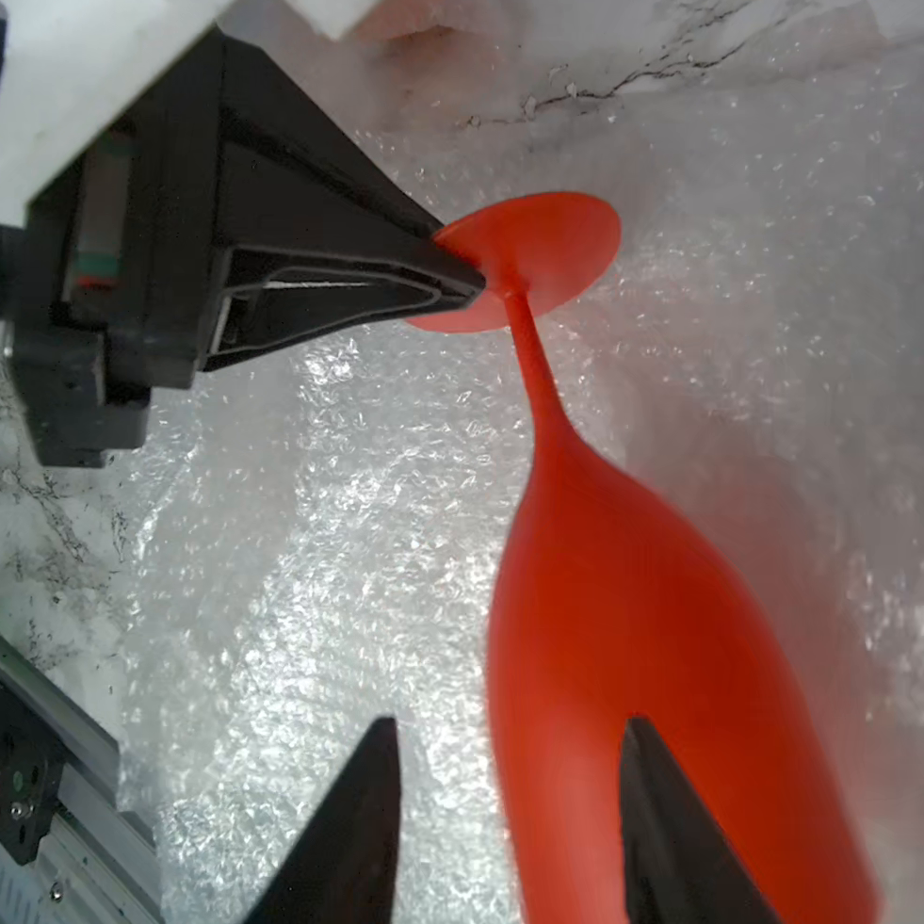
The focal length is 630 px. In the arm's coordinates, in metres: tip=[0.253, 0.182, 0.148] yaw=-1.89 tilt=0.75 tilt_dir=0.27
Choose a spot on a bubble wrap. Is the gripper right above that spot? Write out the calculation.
Bubble wrap: pixel (775, 356)
Going straight down, the gripper lands at: (598, 694)
Offset right in the picture ≈ 0.028 m
Offset up in the picture ≈ 0.080 m
Picture right, in the arm's axes = (cos(yaw), sin(yaw)) = (cos(-1.89), sin(-1.89)) = (-0.314, -0.949)
Picture up, in the arm's axes = (-sin(yaw), cos(yaw)) = (0.949, -0.314)
Move = offset right · picture right + offset up · picture up = 0.028 · (-0.314, -0.949) + 0.080 · (0.949, -0.314) = (0.067, -0.052) m
New position = tip + move = (0.253, 0.182) + (0.067, -0.052) = (0.320, 0.130) m
Length of the move = √(0.067² + (-0.052)²) = 0.085 m
Lined up (within 0.02 m)? 0.085 ≥ 0.02, so no
